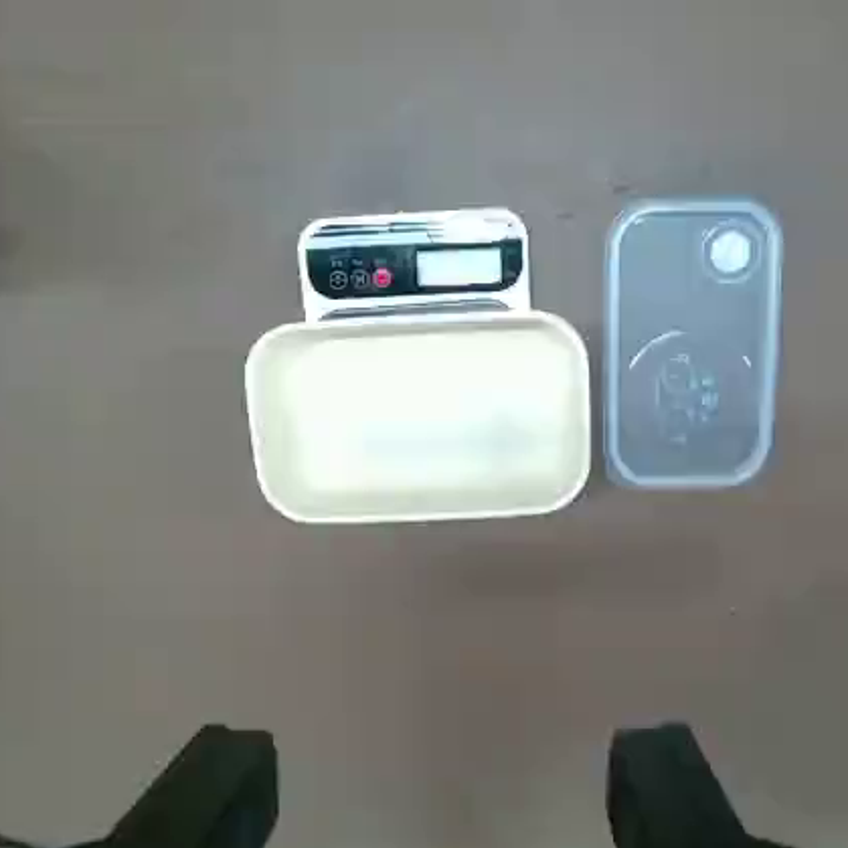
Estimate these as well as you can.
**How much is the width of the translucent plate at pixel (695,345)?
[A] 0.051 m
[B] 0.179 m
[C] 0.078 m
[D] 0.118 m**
[D]

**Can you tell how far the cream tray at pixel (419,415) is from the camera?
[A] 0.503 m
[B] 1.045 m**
[A]

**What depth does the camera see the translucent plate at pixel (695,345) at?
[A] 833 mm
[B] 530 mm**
[B]

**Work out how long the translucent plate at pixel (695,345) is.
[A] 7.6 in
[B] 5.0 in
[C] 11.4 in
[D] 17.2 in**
[A]

